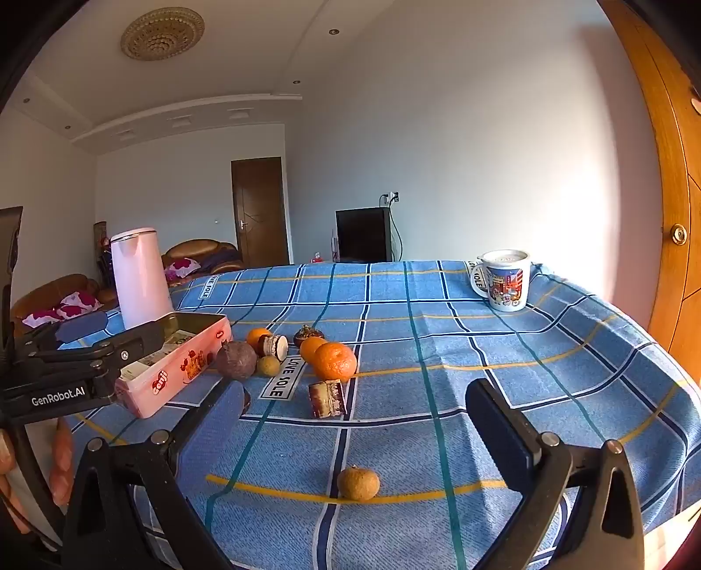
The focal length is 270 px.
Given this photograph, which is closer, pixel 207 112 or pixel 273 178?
pixel 207 112

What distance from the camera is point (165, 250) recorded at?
3.530 m

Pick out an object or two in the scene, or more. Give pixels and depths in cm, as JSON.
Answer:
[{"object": "table", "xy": [569, 350], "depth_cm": 26.8}]

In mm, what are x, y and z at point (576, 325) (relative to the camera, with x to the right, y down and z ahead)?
(322, 35, 290)

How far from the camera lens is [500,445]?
7.3cm

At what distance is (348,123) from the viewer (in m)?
2.151

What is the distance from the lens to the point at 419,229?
1.702 m

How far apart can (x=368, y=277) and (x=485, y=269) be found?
23.9 centimetres

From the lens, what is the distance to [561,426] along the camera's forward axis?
6.61 inches

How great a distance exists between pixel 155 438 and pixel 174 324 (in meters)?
0.440

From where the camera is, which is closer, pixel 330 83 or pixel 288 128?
pixel 330 83

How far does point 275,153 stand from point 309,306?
4.598m

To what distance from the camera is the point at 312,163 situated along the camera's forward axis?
10.272ft

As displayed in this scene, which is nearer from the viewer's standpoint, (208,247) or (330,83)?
(330,83)

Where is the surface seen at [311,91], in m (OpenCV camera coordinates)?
(-0.547, -2.740, 2.694)

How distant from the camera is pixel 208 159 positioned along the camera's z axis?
11.565 feet

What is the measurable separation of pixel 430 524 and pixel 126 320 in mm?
657

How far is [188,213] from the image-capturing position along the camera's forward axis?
3.598 m
